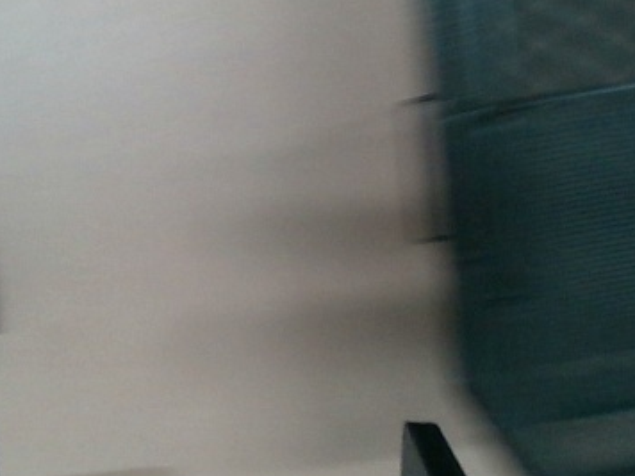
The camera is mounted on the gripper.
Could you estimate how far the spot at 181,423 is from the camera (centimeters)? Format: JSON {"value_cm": 45.8}
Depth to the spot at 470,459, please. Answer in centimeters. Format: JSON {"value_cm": 48.5}
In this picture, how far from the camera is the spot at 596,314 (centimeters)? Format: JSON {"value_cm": 46.3}
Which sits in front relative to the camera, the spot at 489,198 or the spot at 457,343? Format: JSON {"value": "spot at 489,198"}
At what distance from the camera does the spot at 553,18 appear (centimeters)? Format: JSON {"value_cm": 42.9}
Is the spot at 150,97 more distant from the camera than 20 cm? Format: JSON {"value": true}
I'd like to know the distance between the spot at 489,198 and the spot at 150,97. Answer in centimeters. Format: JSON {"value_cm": 21.4}
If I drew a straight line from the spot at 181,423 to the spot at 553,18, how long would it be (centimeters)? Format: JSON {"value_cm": 34.9}
